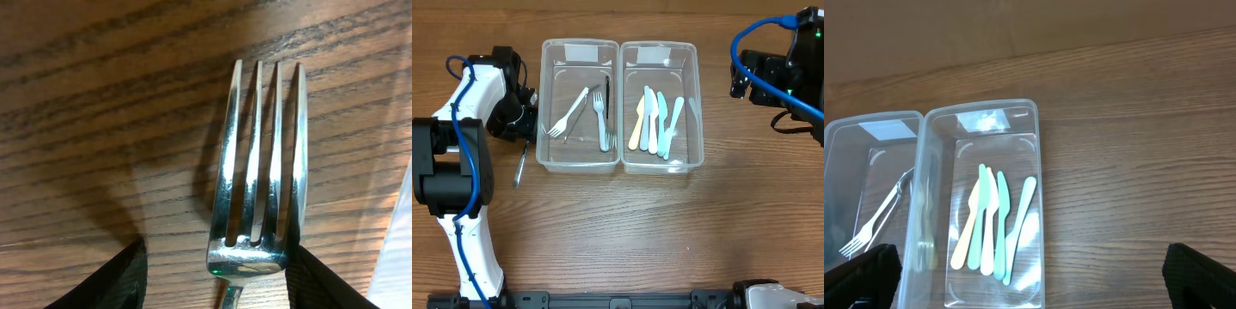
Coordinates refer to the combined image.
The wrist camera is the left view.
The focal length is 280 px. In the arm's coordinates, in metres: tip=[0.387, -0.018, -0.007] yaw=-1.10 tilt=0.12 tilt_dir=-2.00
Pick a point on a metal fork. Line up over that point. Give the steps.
Metal fork: pixel (272, 192)
Going straight down, the gripper lands at: (215, 254)
Offset right in the image: about 0.015 m
Offset up in the image: about 0.030 m
Image right, in the arm's axes = (cos(yaw), sin(yaw)) = (cos(-1.10), sin(-1.10)) = (0.454, -0.891)
Image up, in the arm's axes = (-sin(yaw), cos(yaw)) = (0.891, 0.454)
Move = offset right * image right + offset up * image up = 0.015 * (0.454, -0.891) + 0.030 * (0.891, 0.454) = (0.034, 0.000) m
Target = tip + move = (0.387, -0.018) + (0.034, 0.000) = (0.421, -0.018) m
Distance to move = sqrt(0.034^2 + 0.000^2) = 0.034 m
Lined up before the move (within 0.02 m)? 0.034 >= 0.02, so no
